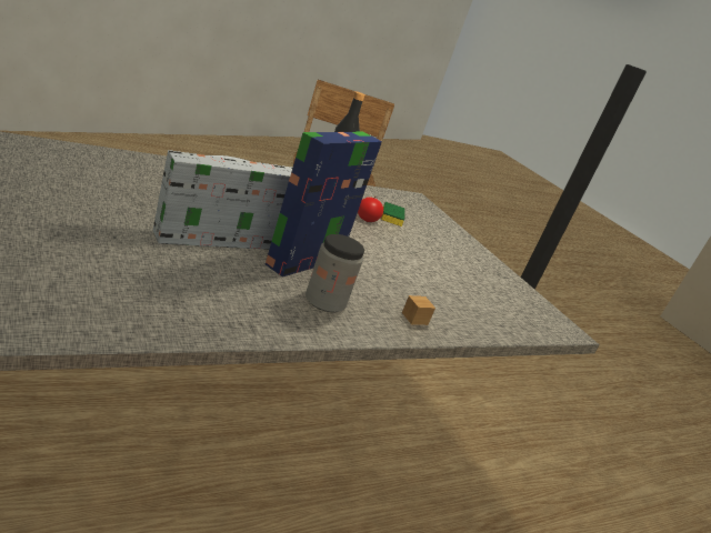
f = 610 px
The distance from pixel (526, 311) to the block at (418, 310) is 1.3 feet.
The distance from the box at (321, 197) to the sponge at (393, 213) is 1.8 feet.
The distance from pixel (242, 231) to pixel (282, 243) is 0.4 feet.
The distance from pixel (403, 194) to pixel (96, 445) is 4.0 feet.
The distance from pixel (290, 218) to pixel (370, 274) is 0.9 feet.
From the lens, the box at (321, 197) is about 4.1 feet away.
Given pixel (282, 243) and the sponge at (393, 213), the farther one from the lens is the sponge at (393, 213).
